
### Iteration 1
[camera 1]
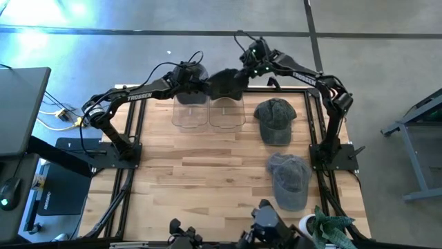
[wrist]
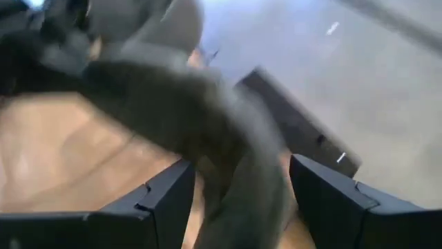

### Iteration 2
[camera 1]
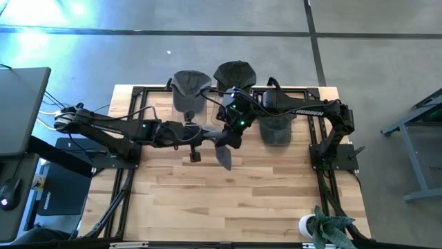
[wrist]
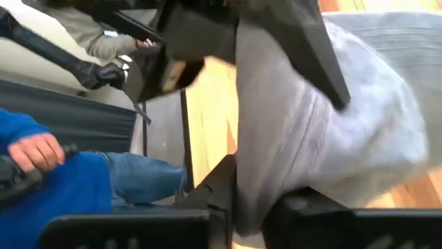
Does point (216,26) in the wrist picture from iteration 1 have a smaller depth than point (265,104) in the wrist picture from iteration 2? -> no
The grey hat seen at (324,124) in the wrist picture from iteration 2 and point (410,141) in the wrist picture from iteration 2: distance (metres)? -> 0.05 m
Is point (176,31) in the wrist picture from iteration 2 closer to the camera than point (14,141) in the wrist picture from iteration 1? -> yes
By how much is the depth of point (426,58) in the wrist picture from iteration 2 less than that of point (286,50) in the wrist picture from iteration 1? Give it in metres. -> 1.36 m
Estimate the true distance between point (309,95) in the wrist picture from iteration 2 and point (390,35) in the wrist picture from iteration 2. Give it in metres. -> 0.08 m
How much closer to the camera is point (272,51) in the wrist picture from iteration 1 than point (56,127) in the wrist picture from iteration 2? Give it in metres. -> 0.29 m
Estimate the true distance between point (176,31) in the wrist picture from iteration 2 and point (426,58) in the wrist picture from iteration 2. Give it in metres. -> 0.13 m
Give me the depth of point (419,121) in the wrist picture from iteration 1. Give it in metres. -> 1.12 m
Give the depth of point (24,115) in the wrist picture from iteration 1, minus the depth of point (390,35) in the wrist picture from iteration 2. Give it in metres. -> 0.31 m
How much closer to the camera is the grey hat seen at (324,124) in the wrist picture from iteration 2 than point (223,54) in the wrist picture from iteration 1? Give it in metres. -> 1.48 m
